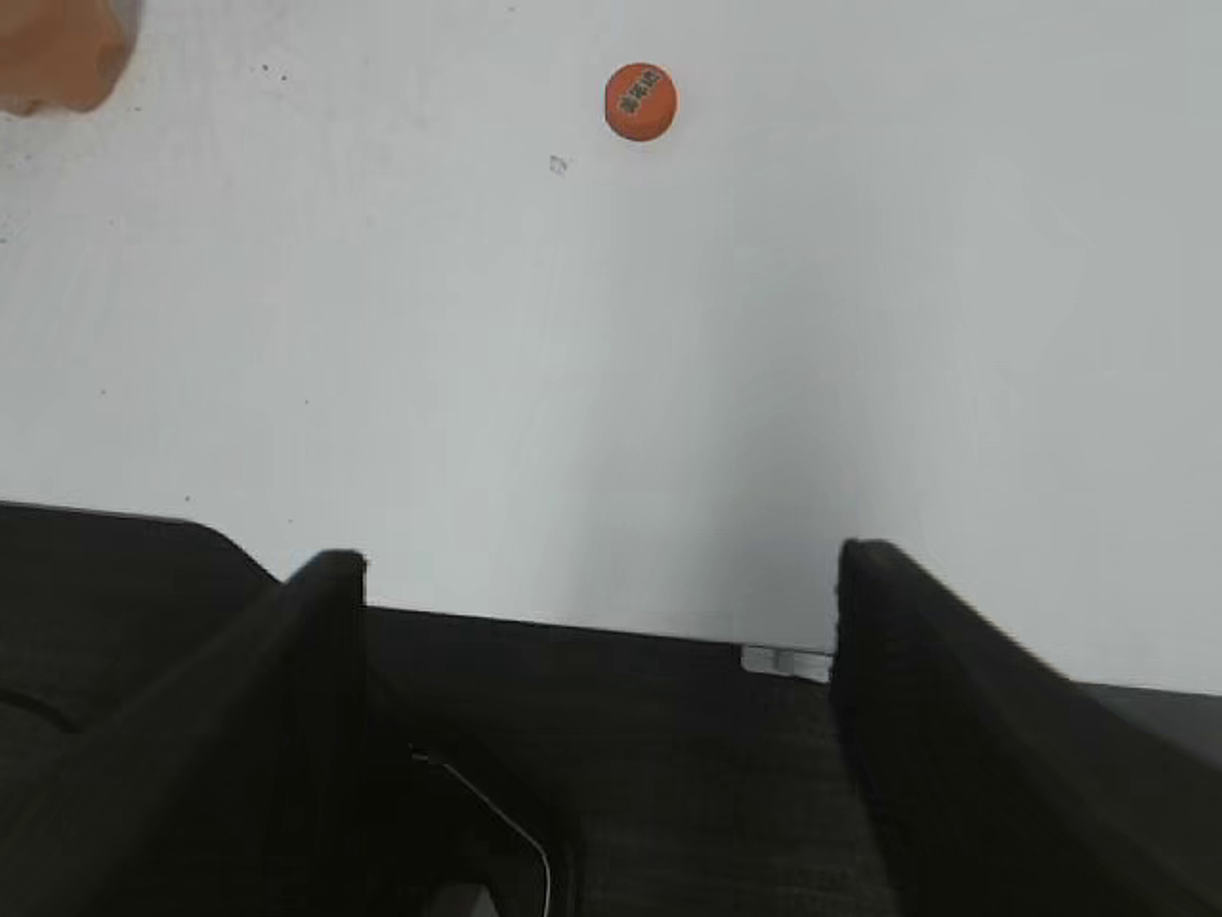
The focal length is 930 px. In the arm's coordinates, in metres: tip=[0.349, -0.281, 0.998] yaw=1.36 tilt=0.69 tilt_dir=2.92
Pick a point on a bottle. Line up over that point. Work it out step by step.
Bottle: at (62, 46)
Where the gripper would land: (584, 666)
Error right in the picture: about -0.201 m
Error up in the picture: about 0.227 m
Picture right, in the arm's axes = (cos(yaw), sin(yaw)) = (cos(1.36), sin(1.36)) = (0.209, 0.978)
Picture up, in the arm's axes = (-sin(yaw), cos(yaw)) = (-0.978, 0.209)
Move = error right * picture right + error up * picture up = -0.201 * (0.209, 0.978) + 0.227 * (-0.978, 0.209) = (-0.264, -0.149) m
New position = tip + move = (0.349, -0.281) + (-0.264, -0.149) = (0.085, -0.430) m
Distance to move = sqrt((-0.264)^2 + (-0.149)^2) = 0.303 m
Lined up before the move (within 0.02 m)? 0.303 >= 0.02, so no
